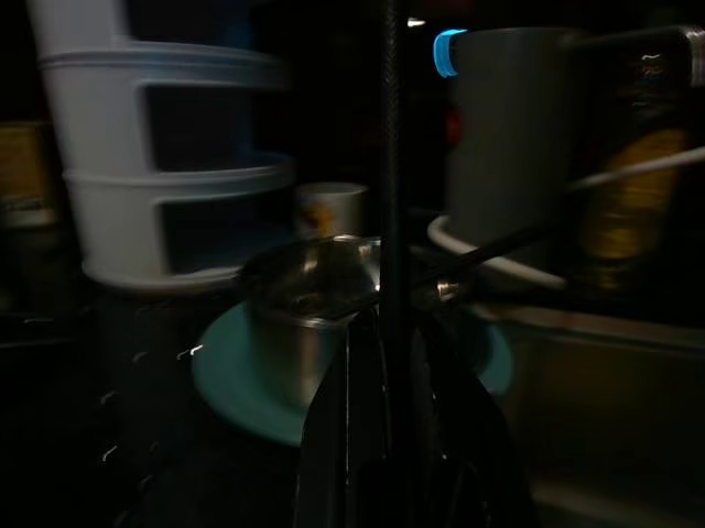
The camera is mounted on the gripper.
closer one (the spot at (263,468), the spot at (621,179)): The spot at (263,468)
depth to the spot at (206,447): 24 centimeters
the spot at (151,375)-to-spot at (256,78) depth gap: 11 centimeters
the spot at (199,296) z-depth: 43 centimeters
the spot at (256,78)–the spot at (278,276) distance: 21 centimeters
the spot at (278,276) camera depth: 32 centimeters
